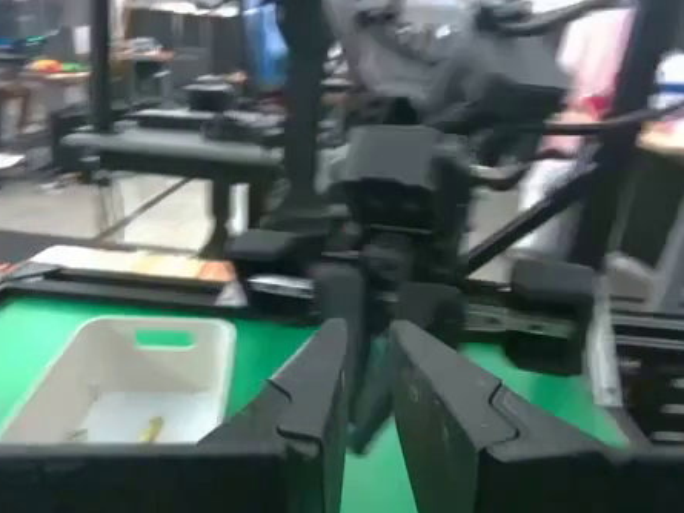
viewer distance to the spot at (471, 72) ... 25.8 centimetres
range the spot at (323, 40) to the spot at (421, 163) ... 34.5 centimetres
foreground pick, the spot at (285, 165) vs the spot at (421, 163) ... the spot at (421, 163)
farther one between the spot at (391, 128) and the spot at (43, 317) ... the spot at (43, 317)
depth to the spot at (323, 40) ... 51.3 centimetres
